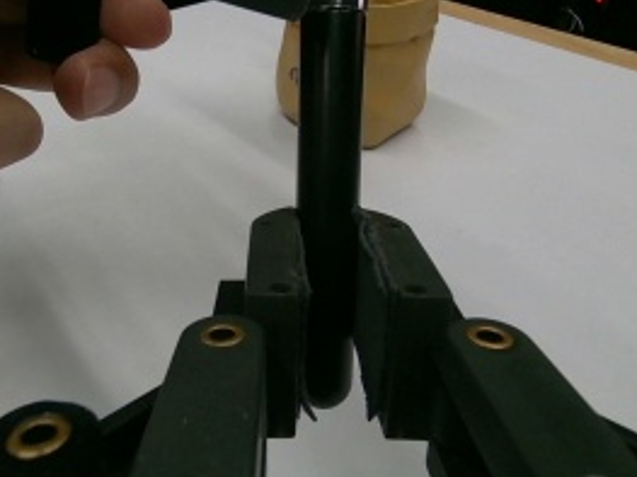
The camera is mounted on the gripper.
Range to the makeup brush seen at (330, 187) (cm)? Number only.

8.6

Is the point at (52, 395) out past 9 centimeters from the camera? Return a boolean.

True

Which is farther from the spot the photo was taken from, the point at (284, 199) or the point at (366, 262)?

point at (284, 199)

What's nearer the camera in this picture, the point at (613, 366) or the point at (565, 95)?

point at (613, 366)

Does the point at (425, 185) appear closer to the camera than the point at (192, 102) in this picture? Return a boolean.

True

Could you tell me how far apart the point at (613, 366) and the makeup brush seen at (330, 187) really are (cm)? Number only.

15.1

